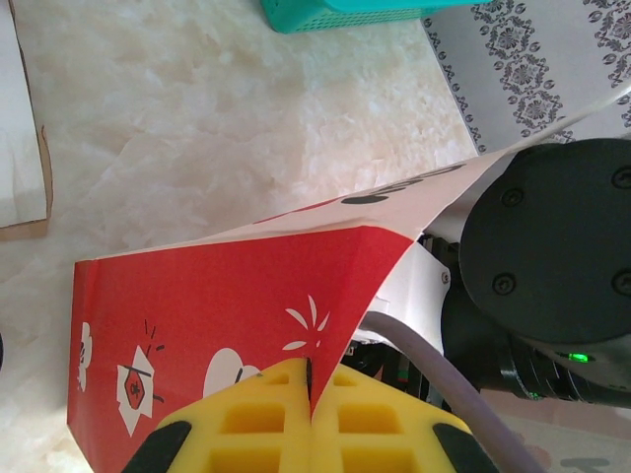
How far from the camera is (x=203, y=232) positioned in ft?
1.131

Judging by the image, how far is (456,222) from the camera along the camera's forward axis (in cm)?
17.4

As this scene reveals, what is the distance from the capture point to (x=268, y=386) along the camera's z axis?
0.254ft

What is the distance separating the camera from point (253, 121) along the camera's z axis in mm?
390

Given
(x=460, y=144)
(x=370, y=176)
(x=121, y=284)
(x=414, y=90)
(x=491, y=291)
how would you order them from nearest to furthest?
(x=491, y=291) < (x=121, y=284) < (x=370, y=176) < (x=414, y=90) < (x=460, y=144)

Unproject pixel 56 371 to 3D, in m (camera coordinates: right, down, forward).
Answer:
(-0.177, 0.093, 0.269)

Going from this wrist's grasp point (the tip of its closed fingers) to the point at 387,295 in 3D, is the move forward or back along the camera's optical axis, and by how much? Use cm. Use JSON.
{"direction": "forward", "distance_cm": 6.5}

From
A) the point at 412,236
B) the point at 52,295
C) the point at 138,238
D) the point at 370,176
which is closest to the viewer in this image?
the point at 412,236

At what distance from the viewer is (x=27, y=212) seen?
241mm

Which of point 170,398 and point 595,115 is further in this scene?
point 595,115

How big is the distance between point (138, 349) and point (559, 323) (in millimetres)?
159

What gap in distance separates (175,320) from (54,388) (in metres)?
0.191

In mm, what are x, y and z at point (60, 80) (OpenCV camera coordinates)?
(-191, -122, 294)

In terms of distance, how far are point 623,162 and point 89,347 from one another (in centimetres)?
26.3

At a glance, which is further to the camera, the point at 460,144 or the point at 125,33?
the point at 460,144

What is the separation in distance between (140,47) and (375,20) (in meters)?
0.300

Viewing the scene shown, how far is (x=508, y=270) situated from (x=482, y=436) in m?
0.055

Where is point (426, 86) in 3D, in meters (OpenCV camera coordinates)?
(0.174, -0.227, 0.570)

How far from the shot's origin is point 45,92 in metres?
0.288

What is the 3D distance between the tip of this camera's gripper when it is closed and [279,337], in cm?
1.4

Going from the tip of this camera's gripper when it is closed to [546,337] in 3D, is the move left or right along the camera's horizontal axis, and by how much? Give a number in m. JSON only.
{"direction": "right", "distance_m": 0.058}

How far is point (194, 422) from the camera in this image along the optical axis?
64 mm

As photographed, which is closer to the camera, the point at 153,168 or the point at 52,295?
the point at 52,295

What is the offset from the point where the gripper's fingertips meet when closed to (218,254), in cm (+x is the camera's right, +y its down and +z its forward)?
(-3.0, -2.9, 3.2)

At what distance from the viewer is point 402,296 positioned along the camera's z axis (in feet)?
0.550

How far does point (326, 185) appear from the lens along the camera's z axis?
0.434 m

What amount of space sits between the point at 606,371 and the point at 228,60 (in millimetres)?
386
